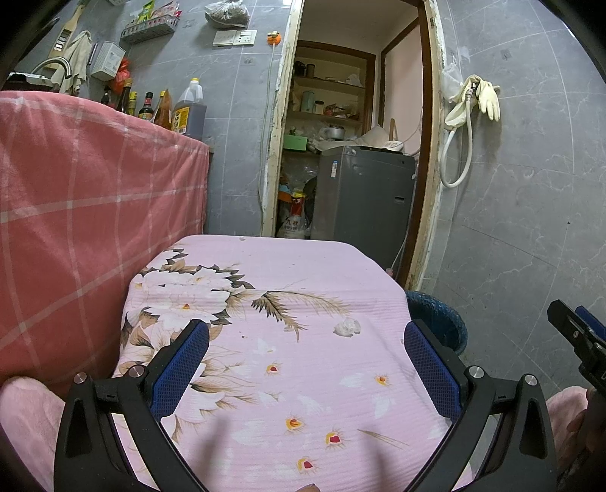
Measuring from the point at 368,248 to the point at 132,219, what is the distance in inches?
48.65

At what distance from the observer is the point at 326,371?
0.647 feet

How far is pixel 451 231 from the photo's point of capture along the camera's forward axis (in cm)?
93.0

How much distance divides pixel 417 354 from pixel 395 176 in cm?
134.0

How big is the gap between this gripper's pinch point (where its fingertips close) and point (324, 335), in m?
0.132

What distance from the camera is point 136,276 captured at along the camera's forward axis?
300mm

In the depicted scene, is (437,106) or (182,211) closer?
(182,211)

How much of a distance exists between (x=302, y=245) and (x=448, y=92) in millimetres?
933

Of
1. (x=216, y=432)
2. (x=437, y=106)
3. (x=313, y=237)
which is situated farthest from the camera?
(x=313, y=237)

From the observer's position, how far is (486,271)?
2.305 ft

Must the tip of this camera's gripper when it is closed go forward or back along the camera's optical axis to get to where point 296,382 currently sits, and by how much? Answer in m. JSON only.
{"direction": "forward", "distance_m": 0.051}

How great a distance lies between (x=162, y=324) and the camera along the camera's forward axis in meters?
0.219

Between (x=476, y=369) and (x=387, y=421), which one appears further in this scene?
(x=387, y=421)

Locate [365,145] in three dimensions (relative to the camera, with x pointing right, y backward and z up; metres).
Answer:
(0.497, -1.684, 0.891)

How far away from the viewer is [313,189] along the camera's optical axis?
5.654 ft

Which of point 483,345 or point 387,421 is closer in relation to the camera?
point 387,421

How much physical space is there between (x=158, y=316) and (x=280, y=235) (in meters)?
1.594

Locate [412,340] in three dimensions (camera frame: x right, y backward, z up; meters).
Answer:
(0.053, -0.099, -0.041)

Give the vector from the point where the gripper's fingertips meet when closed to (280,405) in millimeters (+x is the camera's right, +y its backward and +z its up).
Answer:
(-18, -26, -84)

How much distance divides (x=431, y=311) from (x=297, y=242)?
414mm

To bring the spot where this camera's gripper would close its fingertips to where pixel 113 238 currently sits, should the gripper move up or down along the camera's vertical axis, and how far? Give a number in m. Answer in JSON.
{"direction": "up", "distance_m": 0.060}

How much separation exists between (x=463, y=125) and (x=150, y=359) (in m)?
1.220

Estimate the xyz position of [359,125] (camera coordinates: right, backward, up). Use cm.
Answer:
(52.1, -191.1, 123.4)

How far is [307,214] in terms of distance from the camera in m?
1.824

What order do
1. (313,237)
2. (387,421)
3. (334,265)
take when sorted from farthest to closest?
(313,237) > (334,265) > (387,421)

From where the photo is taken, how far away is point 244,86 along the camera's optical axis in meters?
0.674

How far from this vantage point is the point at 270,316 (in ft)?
0.892
